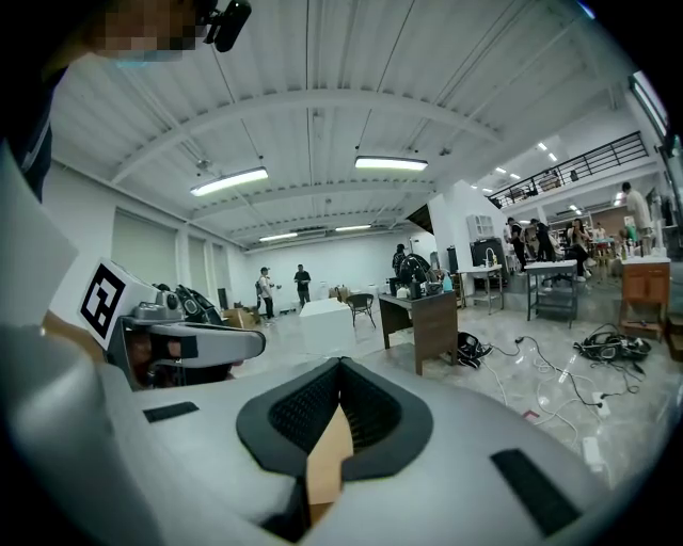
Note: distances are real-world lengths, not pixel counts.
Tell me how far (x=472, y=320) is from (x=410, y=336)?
4.678 feet

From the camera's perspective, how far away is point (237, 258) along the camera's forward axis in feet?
14.812

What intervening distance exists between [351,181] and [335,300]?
2.427 meters

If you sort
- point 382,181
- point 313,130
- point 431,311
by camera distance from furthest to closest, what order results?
point 382,181, point 313,130, point 431,311

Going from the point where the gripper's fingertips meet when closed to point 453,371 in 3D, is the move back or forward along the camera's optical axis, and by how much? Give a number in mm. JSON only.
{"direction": "forward", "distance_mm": 1075}

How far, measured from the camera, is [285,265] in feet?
15.411

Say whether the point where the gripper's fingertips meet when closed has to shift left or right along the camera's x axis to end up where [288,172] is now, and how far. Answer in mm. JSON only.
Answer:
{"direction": "left", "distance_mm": 866}

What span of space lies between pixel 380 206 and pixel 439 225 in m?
1.705

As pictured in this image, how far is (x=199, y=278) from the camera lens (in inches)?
118.49

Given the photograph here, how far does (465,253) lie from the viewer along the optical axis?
2.871 m

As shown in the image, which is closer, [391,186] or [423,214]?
[391,186]

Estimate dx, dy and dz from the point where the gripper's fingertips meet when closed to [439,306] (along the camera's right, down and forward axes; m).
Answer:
(0.822, 0.184, 1.110)

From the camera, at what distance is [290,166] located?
2173 millimetres

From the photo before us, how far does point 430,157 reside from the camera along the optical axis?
7.368 feet

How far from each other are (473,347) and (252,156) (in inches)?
138.37

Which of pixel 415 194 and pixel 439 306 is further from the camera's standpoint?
pixel 415 194

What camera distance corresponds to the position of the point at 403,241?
5.104m

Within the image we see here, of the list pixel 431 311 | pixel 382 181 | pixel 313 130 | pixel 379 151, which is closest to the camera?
pixel 431 311

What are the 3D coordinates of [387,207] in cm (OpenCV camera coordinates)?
(137.2, -211.1, 444.6)

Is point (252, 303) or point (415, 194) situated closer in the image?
point (415, 194)

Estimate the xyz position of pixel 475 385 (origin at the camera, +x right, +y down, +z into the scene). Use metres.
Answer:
(1.071, 0.860, 0.916)

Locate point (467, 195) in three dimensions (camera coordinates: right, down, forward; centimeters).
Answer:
(357.8, -234.9, 356.5)

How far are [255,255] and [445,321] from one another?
5.001m

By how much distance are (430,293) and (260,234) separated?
449.4 centimetres

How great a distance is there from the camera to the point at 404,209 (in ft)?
14.683

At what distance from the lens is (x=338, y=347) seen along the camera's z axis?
2218mm

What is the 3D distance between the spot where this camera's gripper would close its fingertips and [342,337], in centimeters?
226.6
